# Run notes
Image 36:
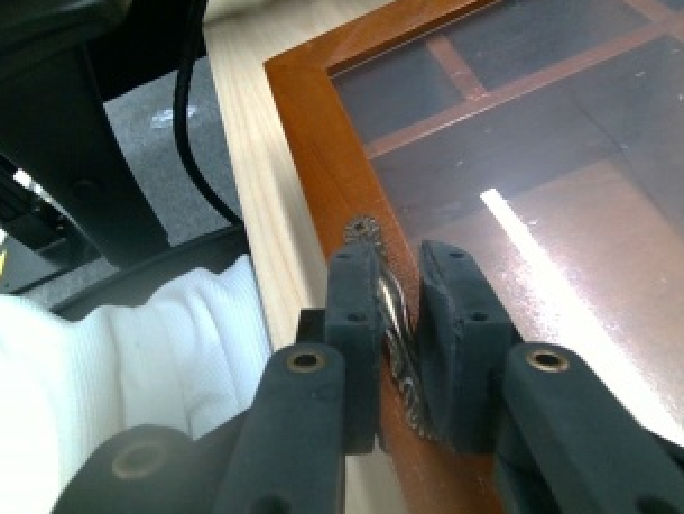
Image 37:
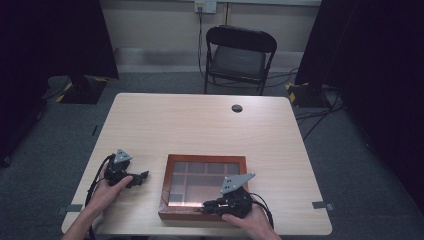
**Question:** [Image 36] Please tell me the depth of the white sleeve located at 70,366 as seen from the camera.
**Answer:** 26 cm

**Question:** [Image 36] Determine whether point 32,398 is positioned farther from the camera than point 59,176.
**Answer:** no

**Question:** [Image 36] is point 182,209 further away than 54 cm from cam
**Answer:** yes

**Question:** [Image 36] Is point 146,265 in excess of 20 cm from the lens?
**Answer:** yes

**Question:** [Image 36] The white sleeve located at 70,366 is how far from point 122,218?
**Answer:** 21 cm

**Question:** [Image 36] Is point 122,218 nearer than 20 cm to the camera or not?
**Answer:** no

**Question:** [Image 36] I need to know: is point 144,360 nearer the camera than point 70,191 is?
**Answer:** yes

